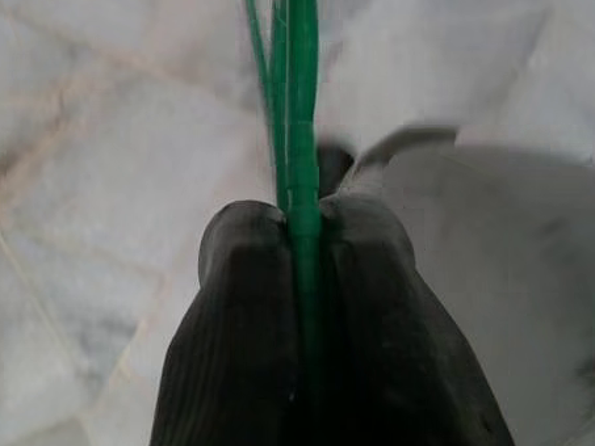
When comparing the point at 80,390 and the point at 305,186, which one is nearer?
the point at 305,186

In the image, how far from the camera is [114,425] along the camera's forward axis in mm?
674

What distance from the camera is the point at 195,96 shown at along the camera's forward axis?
1.919ft

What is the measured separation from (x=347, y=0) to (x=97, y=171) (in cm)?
34.3

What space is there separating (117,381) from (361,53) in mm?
493

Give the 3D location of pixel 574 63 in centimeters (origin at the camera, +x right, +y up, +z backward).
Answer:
(31.2, 18.1, -60.6)

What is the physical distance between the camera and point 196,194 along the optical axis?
61.1cm

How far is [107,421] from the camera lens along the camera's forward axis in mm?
672

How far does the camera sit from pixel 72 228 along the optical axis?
2.011 ft

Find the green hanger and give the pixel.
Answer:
(289, 70)

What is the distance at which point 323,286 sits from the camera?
2.94 inches

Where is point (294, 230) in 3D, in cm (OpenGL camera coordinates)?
(-0.1, -0.1, -8.2)

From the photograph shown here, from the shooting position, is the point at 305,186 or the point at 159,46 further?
the point at 159,46

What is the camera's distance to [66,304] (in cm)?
63.4

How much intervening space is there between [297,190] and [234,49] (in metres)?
0.53

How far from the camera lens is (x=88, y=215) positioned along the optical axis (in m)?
0.61

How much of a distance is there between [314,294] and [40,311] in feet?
2.14

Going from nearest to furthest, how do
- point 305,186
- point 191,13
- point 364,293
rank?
point 364,293 → point 305,186 → point 191,13
